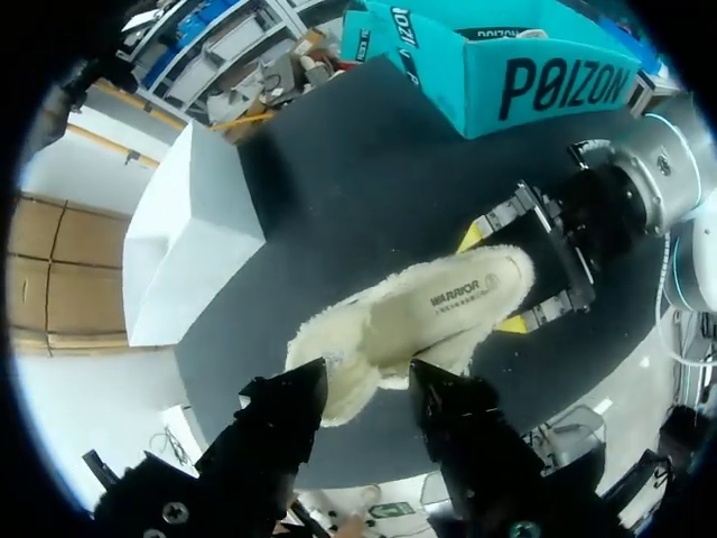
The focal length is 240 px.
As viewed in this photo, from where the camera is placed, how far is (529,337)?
21.3 centimetres

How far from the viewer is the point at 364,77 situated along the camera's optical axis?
1.082ft

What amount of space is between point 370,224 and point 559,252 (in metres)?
0.24

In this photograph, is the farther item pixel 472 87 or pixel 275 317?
pixel 275 317

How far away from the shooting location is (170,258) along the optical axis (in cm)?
23.4

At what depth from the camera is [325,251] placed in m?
0.30

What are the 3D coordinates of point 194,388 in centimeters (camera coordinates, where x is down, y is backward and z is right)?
(23.3, -34.9, -34.3)

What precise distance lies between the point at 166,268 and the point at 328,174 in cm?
26.9

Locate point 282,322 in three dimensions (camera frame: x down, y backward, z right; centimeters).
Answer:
(6.6, -30.4, -10.9)

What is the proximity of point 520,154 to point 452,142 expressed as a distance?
0.326 feet

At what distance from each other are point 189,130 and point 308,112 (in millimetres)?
223

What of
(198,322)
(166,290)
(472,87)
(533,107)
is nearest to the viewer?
(472,87)

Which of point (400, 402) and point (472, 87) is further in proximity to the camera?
point (400, 402)

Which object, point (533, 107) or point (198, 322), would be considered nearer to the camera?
point (533, 107)

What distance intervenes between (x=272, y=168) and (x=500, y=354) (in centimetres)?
42.5

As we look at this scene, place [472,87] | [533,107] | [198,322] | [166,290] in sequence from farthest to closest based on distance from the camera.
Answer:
[198,322]
[166,290]
[533,107]
[472,87]

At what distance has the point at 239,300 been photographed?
33.2 centimetres

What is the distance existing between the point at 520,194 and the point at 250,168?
432 mm

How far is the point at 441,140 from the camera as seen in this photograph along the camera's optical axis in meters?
0.28

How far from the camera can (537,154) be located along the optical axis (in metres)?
0.23

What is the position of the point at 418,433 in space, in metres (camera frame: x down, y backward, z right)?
(0.192, -0.233, 0.066)

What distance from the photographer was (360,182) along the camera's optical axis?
30.1 centimetres

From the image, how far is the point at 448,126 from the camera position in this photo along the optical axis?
10.81 inches
